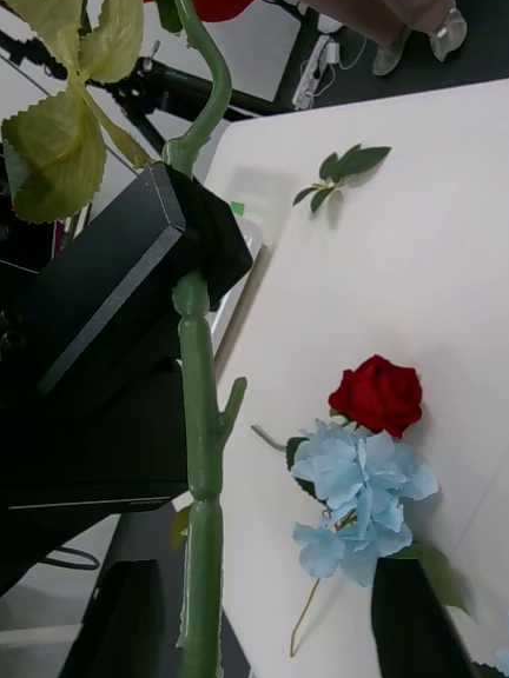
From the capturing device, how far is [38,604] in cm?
295.3

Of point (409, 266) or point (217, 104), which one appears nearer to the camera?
point (217, 104)

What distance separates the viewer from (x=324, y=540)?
15.25 inches

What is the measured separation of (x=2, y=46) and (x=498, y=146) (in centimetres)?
99.7

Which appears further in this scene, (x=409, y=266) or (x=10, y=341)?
(x=409, y=266)

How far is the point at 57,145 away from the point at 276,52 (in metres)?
2.816

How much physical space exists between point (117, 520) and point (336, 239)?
3.012 meters

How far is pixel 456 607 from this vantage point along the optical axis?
37.7 centimetres

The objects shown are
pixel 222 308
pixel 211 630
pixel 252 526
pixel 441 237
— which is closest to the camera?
pixel 211 630

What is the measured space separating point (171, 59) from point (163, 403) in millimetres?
2537

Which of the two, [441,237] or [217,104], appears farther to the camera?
[441,237]

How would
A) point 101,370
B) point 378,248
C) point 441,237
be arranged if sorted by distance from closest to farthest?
point 101,370 → point 441,237 → point 378,248

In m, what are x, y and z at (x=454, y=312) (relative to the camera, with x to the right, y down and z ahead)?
(0.193, -0.026, 0.447)

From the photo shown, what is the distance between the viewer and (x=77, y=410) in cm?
10.9

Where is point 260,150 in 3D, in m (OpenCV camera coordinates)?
(0.012, -0.359, 0.879)

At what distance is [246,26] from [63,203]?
2.735 m

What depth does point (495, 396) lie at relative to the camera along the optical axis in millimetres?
392

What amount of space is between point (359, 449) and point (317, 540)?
3.37 inches

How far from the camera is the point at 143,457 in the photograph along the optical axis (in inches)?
4.94

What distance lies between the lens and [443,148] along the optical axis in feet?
1.659

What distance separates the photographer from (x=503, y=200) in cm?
42.9

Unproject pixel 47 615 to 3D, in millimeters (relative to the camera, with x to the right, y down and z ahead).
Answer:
(-1370, 1832, 3021)

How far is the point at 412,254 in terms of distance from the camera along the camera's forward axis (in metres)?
0.507
